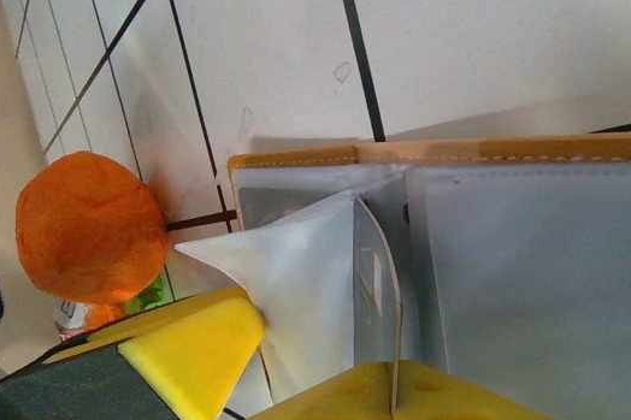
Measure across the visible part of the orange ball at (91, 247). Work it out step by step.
Actual size ≈ 7.2 cm
Edge pixels: (91, 153), (91, 302)
Size in pixels = 302 − 153 = 149 px
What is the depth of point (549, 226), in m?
0.080
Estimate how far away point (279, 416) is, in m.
0.071
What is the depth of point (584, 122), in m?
0.079
